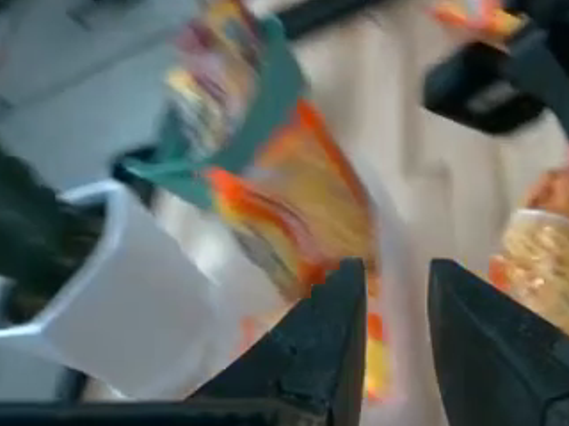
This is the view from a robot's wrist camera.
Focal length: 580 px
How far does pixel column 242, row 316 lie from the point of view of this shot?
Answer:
Maybe 49.3 centimetres.
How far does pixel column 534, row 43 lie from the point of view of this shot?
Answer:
Maybe 23.3 centimetres.
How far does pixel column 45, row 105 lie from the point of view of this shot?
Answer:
Maybe 405.7 centimetres.
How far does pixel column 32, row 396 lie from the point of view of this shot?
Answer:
Maybe 217.6 centimetres.
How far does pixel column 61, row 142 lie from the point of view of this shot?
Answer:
Maybe 350.0 centimetres.
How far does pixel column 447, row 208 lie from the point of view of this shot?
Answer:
Maybe 43.0 centimetres.
